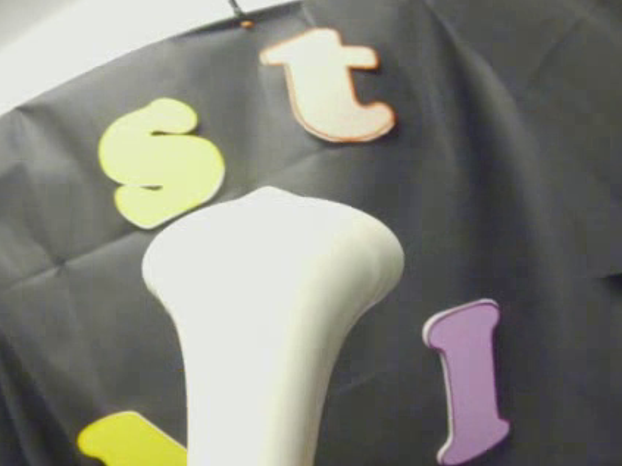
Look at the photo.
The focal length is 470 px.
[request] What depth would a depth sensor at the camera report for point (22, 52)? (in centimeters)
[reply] 92.7
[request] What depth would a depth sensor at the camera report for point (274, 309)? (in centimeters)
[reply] 13.0
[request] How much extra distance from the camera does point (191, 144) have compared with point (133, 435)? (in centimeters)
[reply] 16.9
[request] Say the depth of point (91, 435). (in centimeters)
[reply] 61.0
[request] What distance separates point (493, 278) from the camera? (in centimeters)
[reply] 72.6
